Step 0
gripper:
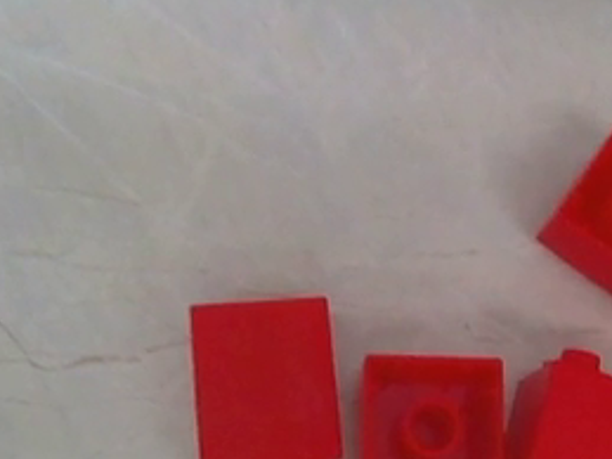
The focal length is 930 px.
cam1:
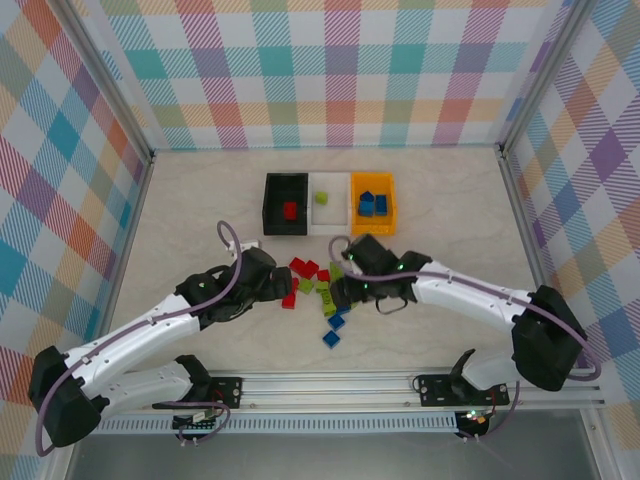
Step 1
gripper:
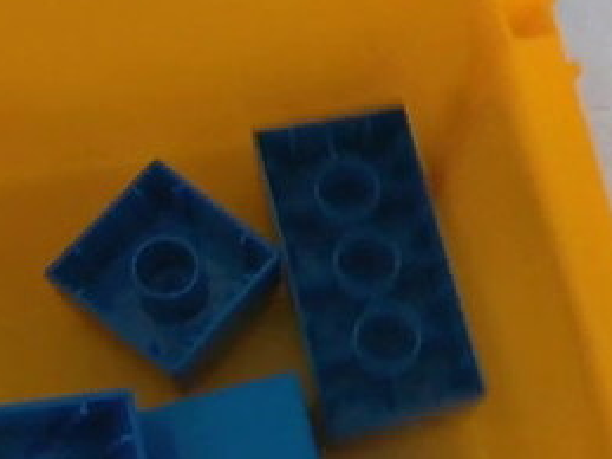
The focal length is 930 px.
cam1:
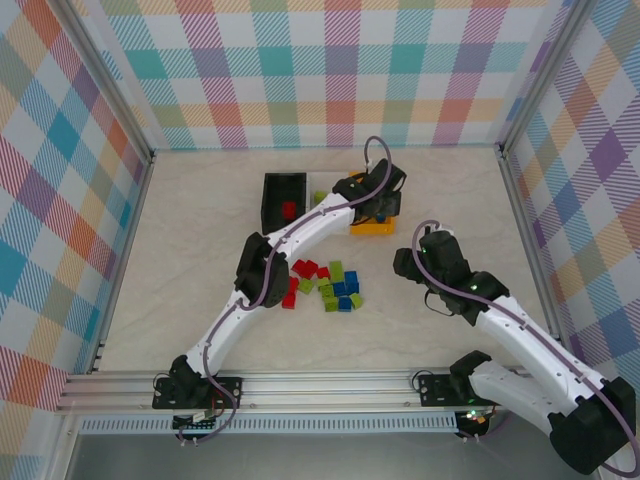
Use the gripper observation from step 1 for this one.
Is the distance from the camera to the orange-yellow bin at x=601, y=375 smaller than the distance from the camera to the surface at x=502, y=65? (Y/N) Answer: Y
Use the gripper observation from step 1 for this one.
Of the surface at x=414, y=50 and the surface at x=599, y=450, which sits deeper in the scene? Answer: surface at x=414, y=50
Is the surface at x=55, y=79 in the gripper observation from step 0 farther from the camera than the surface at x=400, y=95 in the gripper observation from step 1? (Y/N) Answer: Y
